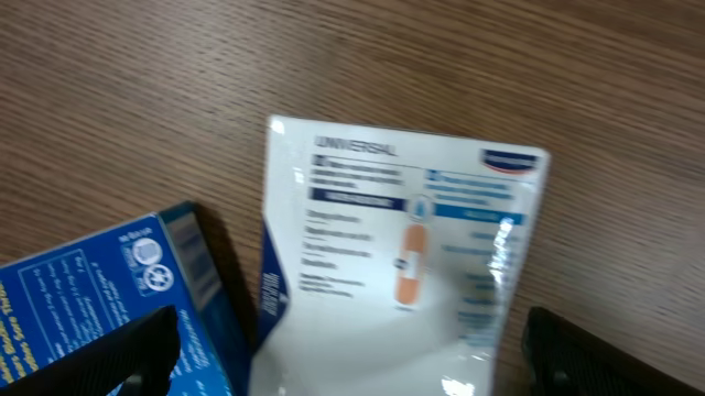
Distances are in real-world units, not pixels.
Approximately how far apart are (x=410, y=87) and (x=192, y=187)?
9.5 centimetres

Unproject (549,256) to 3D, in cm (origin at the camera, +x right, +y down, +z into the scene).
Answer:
(8.0, 2.4, 14.6)

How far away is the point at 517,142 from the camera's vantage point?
139 millimetres

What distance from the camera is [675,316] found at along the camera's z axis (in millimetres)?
150

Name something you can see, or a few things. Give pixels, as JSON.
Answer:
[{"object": "white plaster pack", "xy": [402, 264]}]

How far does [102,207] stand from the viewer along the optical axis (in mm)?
146

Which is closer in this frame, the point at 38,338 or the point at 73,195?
the point at 38,338

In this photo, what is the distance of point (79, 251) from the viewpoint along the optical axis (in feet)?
0.39

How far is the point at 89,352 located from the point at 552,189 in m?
0.15

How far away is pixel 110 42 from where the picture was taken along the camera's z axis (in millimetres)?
136

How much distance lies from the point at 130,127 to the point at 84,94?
0.02m

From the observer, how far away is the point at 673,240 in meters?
0.14

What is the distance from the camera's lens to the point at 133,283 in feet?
0.39

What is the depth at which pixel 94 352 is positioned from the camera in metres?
0.07

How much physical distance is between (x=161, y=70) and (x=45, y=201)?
7.4cm

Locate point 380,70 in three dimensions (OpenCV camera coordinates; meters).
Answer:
(0.010, -0.049, 0.136)
